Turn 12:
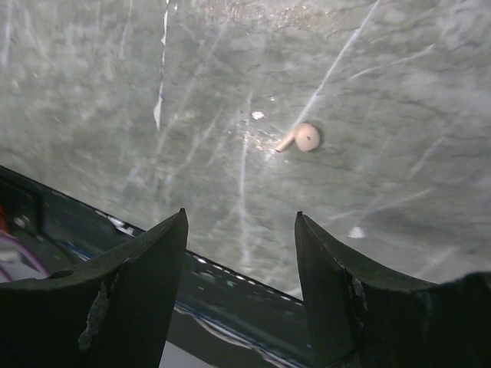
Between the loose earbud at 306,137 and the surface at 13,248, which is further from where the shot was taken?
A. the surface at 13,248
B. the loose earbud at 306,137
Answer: A
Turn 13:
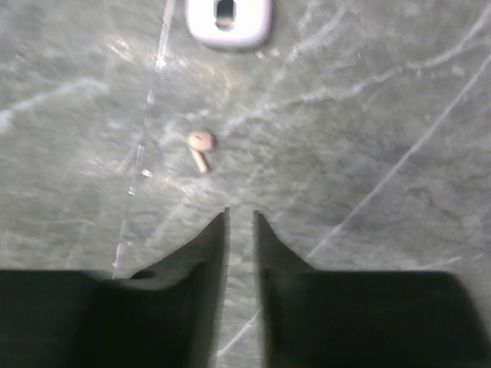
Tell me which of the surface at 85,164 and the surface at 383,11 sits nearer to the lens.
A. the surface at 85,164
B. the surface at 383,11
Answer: B
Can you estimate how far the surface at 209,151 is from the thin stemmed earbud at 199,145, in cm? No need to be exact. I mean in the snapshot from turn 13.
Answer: 1 centimetre
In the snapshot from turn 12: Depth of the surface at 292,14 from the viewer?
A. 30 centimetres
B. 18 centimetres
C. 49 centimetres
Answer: B
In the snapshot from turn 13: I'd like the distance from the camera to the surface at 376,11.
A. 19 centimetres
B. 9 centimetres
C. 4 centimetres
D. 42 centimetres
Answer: A
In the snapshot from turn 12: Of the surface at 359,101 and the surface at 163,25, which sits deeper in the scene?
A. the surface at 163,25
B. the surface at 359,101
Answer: A
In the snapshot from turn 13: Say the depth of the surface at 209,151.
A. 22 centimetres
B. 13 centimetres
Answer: A
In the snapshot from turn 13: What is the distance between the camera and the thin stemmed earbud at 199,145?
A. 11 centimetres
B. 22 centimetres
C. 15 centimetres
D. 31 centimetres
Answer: B
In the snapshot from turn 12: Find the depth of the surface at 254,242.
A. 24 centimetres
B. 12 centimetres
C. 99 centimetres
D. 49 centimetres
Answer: A
